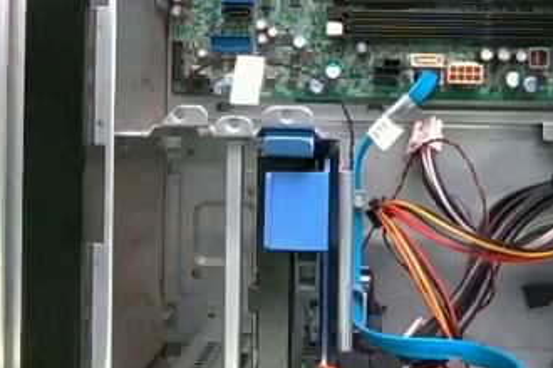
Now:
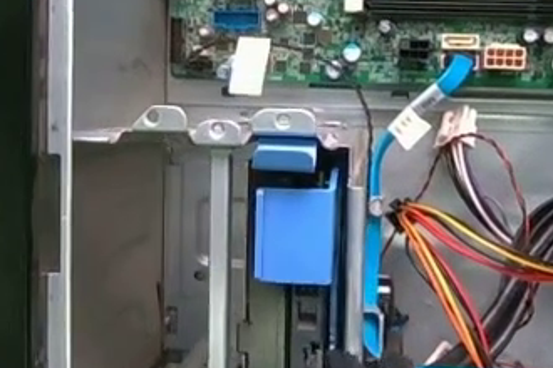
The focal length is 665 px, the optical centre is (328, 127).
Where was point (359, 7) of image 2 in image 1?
[339, 31]
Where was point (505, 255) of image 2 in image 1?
[470, 239]
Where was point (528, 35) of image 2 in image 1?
[485, 55]
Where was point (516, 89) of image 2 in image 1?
[476, 101]
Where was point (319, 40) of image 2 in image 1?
[304, 61]
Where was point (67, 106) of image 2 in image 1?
[111, 106]
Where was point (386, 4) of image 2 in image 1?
[362, 28]
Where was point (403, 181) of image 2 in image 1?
[379, 183]
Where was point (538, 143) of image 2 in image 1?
[496, 148]
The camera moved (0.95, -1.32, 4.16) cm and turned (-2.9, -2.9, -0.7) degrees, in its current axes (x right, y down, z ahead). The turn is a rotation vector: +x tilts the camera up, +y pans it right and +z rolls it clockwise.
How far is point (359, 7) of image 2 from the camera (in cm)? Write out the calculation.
Match in image 1: (339, 31)
Lens distortion: small
Corrected for the turn = (339, 31) rotated by (2.9, 2.9, 0.7) degrees = (374, -4)
Disparity in x = 374 - 359 = 15 px
Pixels from centre = 374 - 328 = 46 px
Depth = (focal length * move right - pixels from centre * move ahead) / disparity = (665 * 0.95 - 46 * 4.16) / 15 = (631.75 - 191.36) / 15 = 440.39 / 15 = 29.4 cm
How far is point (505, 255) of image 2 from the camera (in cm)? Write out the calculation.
Match in image 1: (470, 239)
Lens distortion: small
Corrected for the turn = (470, 239) rotated by (2.9, 2.9, 0.7) degrees = (503, 208)
Disparity in y = 208 - 255 = -47 px
Pixels from centre = 208 - 127 = 81 px
Depth = (focal length * move down - pixels from centre * move ahead) / disparity = (665 * (-1.32) - 81 * 4.16) / (-47) = (-877.8 - 336.96) / (-47) = -1214.76 / (-47) = 25.8 cm
